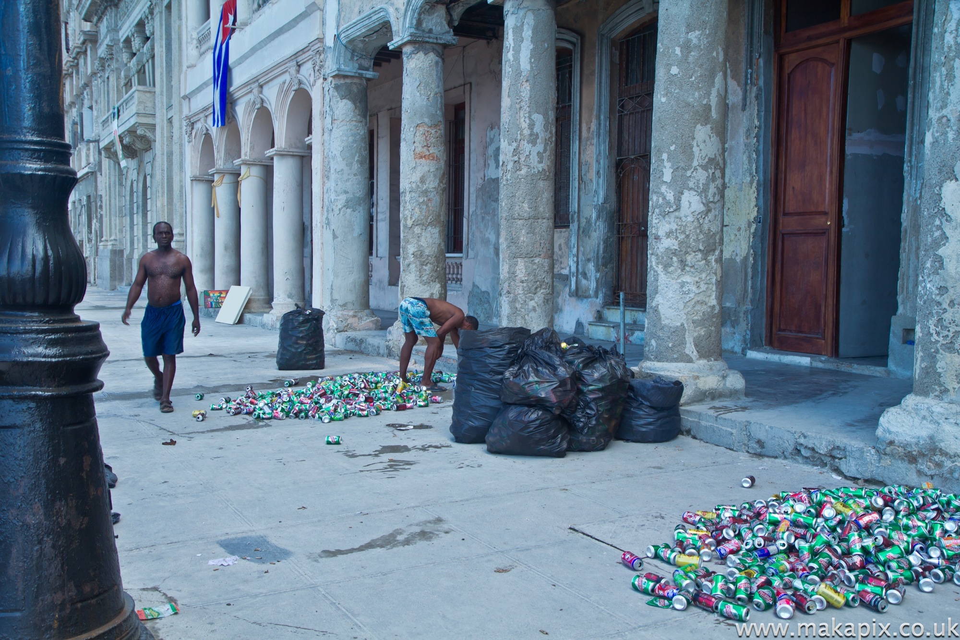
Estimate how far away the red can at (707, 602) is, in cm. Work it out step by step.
Endpoints: (692, 595), (718, 606)
True size ≈ 11.0 cm
Size in the image = √((718 − 692)² + (606 − 595)²) = 28 px
Focal length ≈ 820 px
Depth = focal length × true size ÷ size in the image = 820 × 11.0 ÷ 28 = 322.1 cm
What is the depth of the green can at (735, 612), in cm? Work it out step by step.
Endpoints: (717, 606), (749, 616)
True size ≈ 12.5 cm
Size in the image = √((749 − 717)² + (616 − 606)²) = 34 px
Depth = focal length × true size ÷ size in the image = 820 × 12.5 ÷ 34 = 301.5 cm
